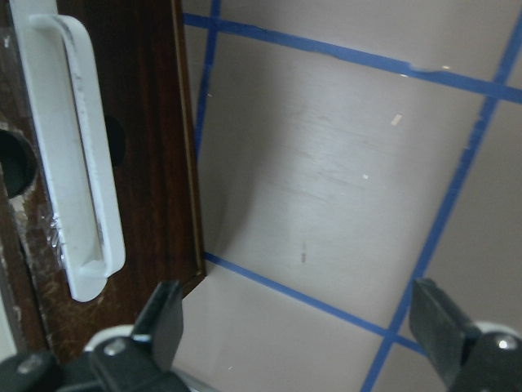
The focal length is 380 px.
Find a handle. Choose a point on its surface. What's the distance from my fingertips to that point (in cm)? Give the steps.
Where the fingertips would meet: pixel (295, 287), depth ≈ 15.9 cm
Handle: pixel (72, 164), depth ≈ 24.1 cm
Ahead = object depth − fingertip depth = 24.1 − 15.9 = 8.2 cm
Right of the fingertips ≈ -13.4 cm
Down from the fingertips ≈ -5.8 cm
Straight-line distance = √(ahead² + right² + down²) = √(8.2² + (-13.4)² + (-5.8)²) = 16.7 cm
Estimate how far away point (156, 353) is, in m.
0.11
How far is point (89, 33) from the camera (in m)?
0.26
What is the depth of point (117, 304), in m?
0.30
